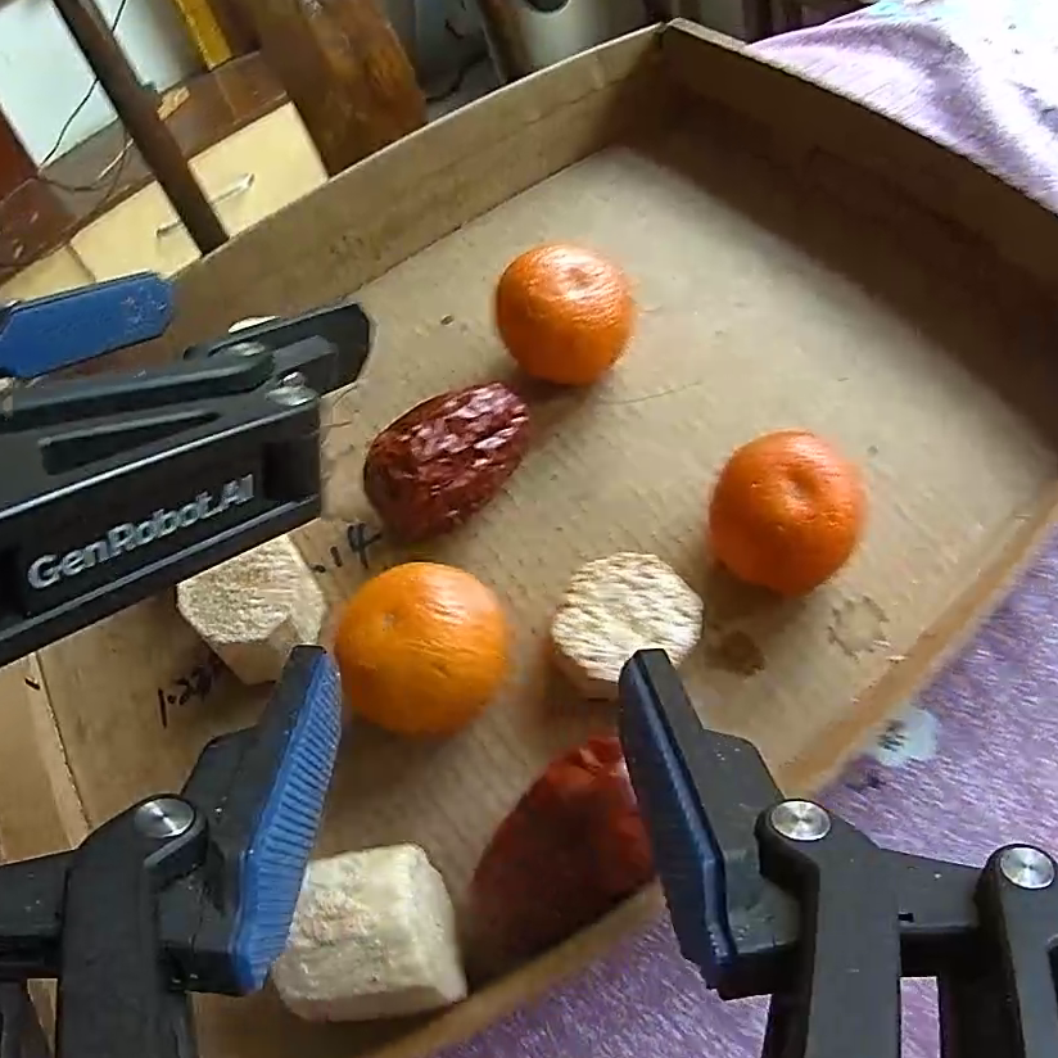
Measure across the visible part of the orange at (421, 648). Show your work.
Actual size ≈ 3.5 cm
Edge pixels: (421, 561), (421, 735)
Size in pixels = 735 - 561 = 174 px
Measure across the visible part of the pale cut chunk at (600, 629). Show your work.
Actual size ≈ 3.1 cm
Edge pixels: (553, 655), (685, 584)
Size in pixels = sqrt((685 - 553)^2 + (655 - 584)^2) = 150 px
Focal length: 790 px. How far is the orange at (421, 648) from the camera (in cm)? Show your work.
Distance = focal length * actual size / size in pixels = 790 * 3.5 / 174 = 15.9 cm
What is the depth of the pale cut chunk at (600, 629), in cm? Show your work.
Distance = focal length * actual size / size in pixels = 790 * 3.1 / 150 = 16.3 cm
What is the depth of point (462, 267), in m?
0.252
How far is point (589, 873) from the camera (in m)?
0.122
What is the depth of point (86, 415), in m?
0.104
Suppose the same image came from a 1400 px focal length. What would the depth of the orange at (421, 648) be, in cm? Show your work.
Distance = focal length * actual size / size in pixels = 1400 * 3.5 / 174 = 28.2 cm
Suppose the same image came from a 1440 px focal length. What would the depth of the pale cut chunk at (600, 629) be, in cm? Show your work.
Distance = focal length * actual size / size in pixels = 1440 * 3.1 / 150 = 29.8 cm
